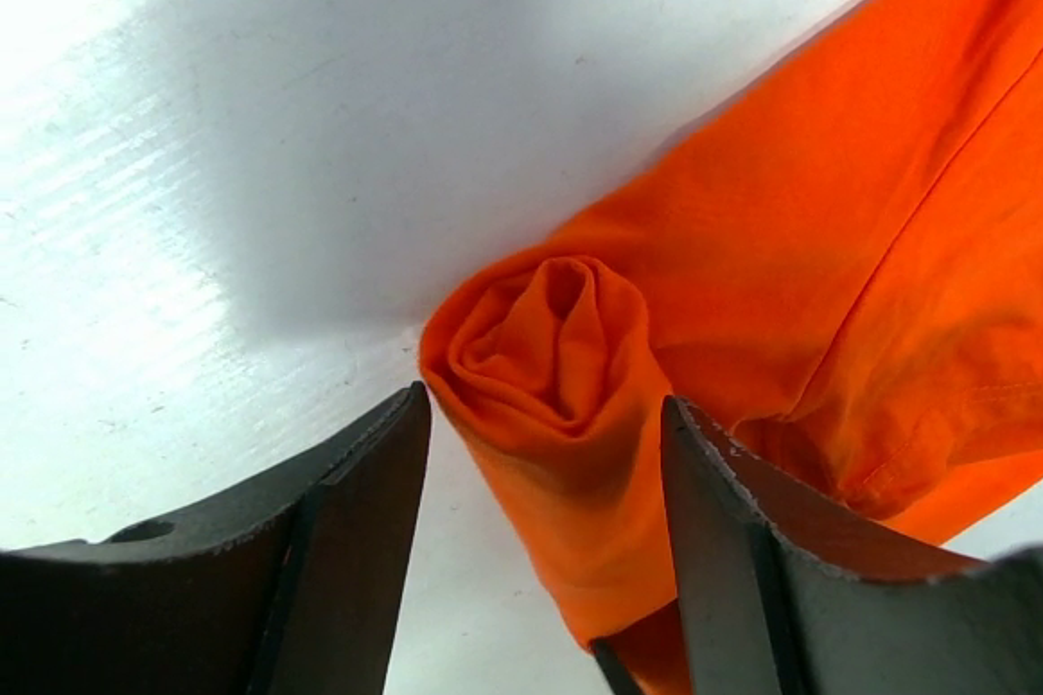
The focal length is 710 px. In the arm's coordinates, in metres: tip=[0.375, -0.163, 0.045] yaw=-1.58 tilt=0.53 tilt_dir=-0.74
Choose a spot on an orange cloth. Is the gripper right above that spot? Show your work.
Orange cloth: pixel (887, 270)
Spot straight below the gripper: (528, 381)
Error right in the image: about 0.109 m
Error up in the image: about 0.007 m
Image right, in the arm's axes = (cos(yaw), sin(yaw)) = (cos(-1.58), sin(-1.58)) = (-0.009, -1.000)
Image up, in the arm's axes = (-sin(yaw), cos(yaw)) = (1.000, -0.009)
Move = error right * image right + error up * image up = 0.109 * (-0.009, -1.000) + 0.007 * (1.000, -0.009) = (0.006, -0.109) m
Target = tip + move = (0.375, -0.163) + (0.006, -0.109) = (0.381, -0.272) m
Length of the move = sqrt(0.006^2 + (-0.109)^2) = 0.109 m
Lined up (within 0.02 m)? 0.109 >= 0.02, so no
